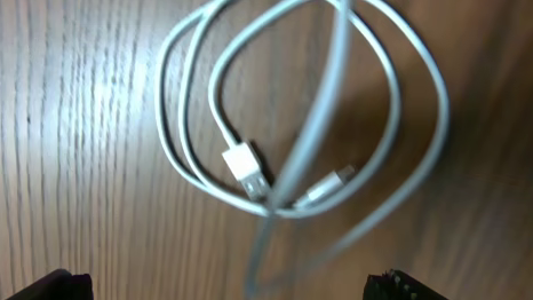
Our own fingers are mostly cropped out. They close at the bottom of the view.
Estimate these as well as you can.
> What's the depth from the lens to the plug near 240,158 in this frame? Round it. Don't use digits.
seventeen centimetres
